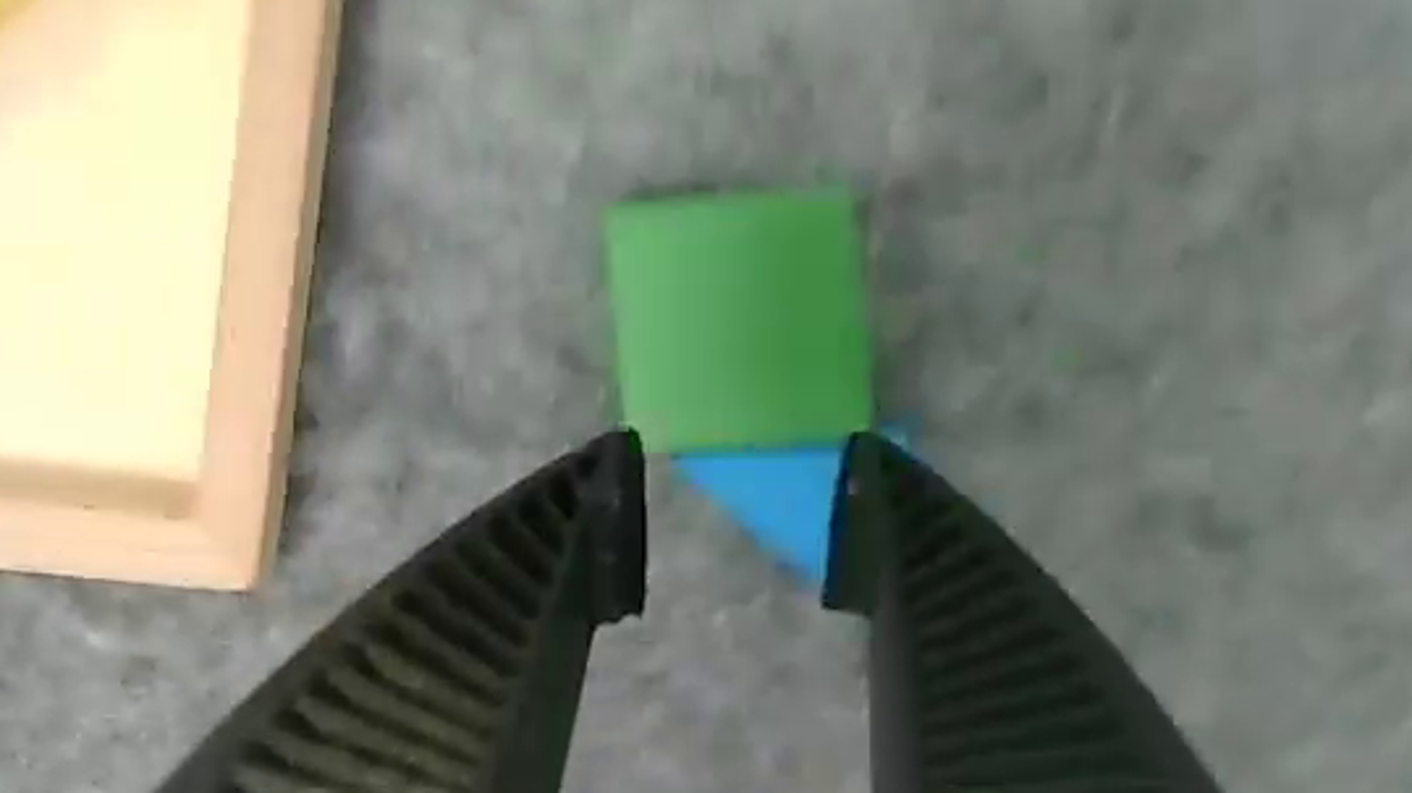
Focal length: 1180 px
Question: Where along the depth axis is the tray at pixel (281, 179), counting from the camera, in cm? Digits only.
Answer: 16.3

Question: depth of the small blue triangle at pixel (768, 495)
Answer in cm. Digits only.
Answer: 17.1

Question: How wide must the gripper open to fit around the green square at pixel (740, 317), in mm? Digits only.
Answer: 36

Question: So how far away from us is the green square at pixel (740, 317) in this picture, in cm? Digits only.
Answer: 16.8

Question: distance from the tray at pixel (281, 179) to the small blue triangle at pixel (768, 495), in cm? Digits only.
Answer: 8.1

